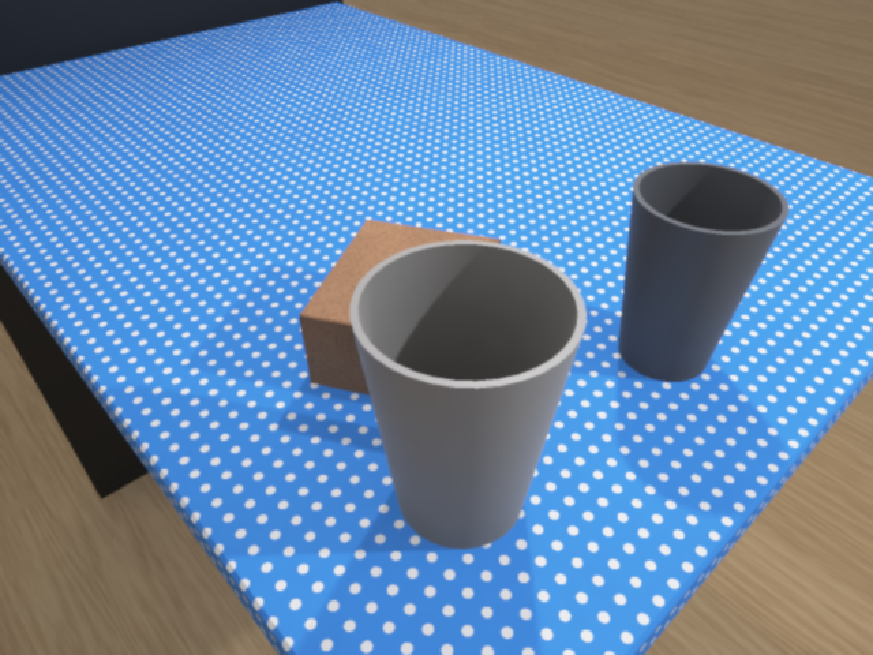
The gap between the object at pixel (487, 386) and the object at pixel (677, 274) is 7.9 cm.
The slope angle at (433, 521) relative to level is 84°.
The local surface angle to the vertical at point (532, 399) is 7°.
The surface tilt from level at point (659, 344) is 84°.
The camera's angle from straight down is 50°.
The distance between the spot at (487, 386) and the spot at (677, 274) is 15.5 cm.
